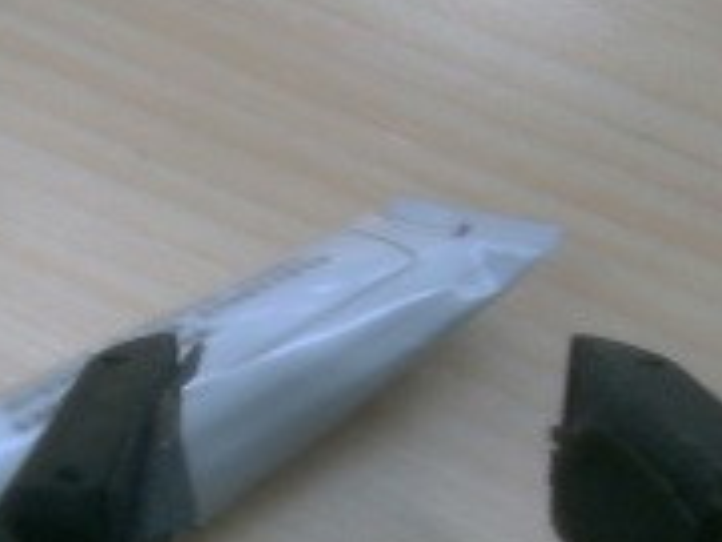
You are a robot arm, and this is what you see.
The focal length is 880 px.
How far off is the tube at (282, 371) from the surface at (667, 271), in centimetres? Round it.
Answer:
approx 10 cm
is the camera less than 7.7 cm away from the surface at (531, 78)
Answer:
no
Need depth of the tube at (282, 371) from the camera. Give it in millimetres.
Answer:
Approximately 108 mm.
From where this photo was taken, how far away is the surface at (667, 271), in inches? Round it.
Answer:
The camera is 7 in from the surface at (667, 271).
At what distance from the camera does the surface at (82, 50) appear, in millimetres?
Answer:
About 185 mm.
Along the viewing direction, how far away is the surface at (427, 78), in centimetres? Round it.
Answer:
About 19 cm.
